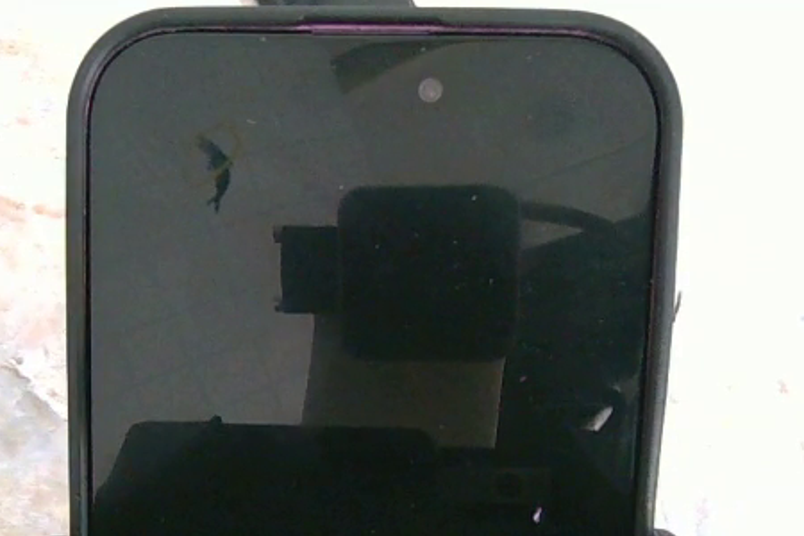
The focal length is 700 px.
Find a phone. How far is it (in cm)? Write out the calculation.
Pixel: (372, 238)
Edges: (70, 382), (663, 382)
Size in pixels = 663 − 70 = 593 px
True size ≈ 7.4 cm
Distance = focal length × true size / size in pixels = 700 × 7.4 / 593 = 8.7 cm
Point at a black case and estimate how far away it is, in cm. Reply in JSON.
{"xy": [233, 20], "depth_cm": 8.4}
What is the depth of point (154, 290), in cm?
8.7
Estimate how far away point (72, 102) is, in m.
0.085
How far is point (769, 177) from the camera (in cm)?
54.4
